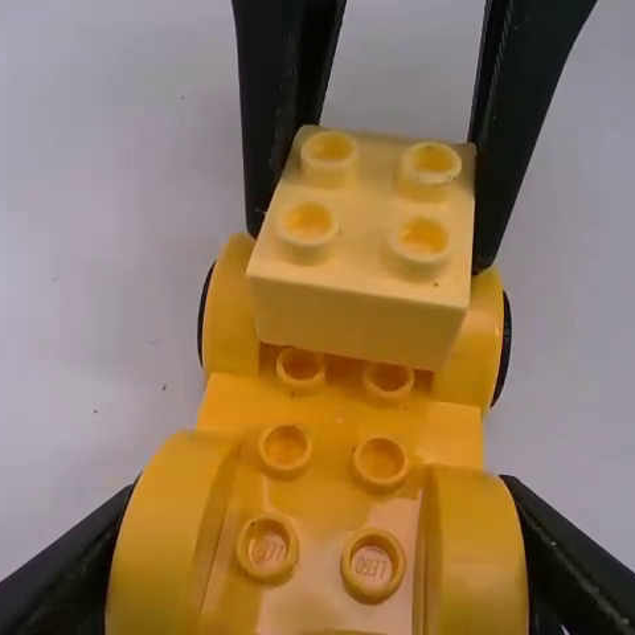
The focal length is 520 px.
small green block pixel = no small green block in this image
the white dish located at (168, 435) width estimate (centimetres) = can't see any white dish
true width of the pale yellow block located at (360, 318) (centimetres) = 3
